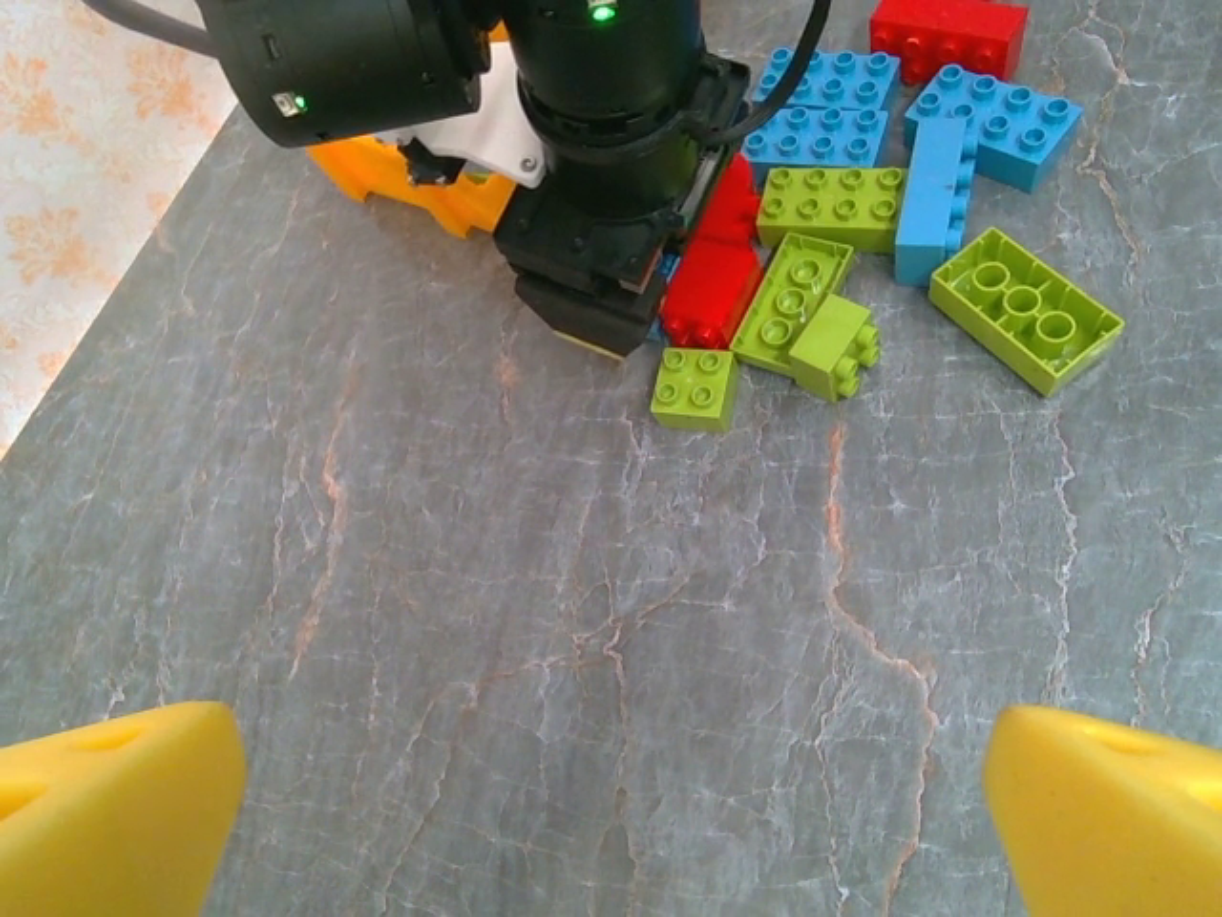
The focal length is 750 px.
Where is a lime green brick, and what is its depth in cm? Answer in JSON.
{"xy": [842, 205], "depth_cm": 33.2}
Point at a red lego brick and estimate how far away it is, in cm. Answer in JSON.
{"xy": [969, 33], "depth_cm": 32.6}
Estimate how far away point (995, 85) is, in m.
0.323
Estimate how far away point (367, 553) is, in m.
0.380
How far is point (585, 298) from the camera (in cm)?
30.3
